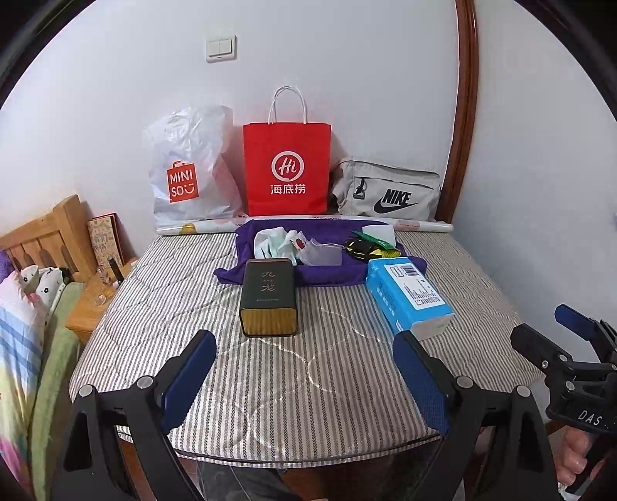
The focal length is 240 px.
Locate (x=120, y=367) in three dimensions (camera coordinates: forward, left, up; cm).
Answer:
(26.0, 28.7, -15.4)

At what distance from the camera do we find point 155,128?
46.0cm

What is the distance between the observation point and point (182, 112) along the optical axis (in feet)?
1.451

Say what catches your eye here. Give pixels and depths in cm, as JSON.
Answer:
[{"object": "tea tin", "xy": [269, 297], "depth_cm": 32.3}, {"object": "green packet", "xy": [372, 240], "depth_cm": 46.0}, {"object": "pale translucent pouch", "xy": [322, 255], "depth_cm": 50.7}]

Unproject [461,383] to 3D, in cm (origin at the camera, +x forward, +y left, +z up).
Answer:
(6.5, -5.8, -4.3)

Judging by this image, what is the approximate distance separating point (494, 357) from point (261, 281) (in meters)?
0.429

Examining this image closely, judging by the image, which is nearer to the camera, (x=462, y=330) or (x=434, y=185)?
(x=462, y=330)

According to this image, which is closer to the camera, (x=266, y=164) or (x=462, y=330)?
(x=462, y=330)

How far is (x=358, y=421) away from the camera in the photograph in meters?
0.240

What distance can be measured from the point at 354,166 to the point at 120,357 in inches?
27.53

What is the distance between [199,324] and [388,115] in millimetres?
765

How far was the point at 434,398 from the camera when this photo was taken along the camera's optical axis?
6.7 centimetres

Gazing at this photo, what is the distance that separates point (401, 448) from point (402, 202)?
0.609m

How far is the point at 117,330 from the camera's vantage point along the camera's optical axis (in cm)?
31.3

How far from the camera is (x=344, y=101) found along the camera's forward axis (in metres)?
0.574

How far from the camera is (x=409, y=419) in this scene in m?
0.235

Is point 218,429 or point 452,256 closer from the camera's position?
point 218,429

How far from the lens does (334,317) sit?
38.0 centimetres
